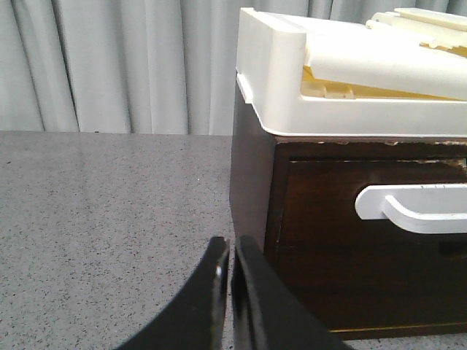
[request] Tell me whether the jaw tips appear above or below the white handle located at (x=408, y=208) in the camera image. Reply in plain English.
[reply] In the camera image, the jaw tips are below the white handle located at (x=408, y=208).
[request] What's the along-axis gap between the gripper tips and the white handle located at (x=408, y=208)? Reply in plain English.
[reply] Along the gripper's pointing direction, the white handle located at (x=408, y=208) lies ahead of the fingertips by 14.4 cm.
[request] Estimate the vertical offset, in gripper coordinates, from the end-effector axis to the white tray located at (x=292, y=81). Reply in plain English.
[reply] For the arm to point straight at the white tray located at (x=292, y=81), its up/down shift in gripper coordinates is 3.7 cm up.
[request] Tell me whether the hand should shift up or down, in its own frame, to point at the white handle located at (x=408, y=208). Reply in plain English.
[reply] In gripper coordinates, pointing straight at the white handle located at (x=408, y=208) requires the gripper to move down.
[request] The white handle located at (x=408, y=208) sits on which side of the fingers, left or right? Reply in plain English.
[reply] To center on the white handle located at (x=408, y=208), the arm must translate right.
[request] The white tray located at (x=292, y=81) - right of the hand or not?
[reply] Yes
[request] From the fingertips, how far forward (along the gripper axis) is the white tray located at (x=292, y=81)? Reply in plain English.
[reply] The white tray located at (x=292, y=81) lies ahead of the gripper tips, along the gripper axis, by 14.9 cm.
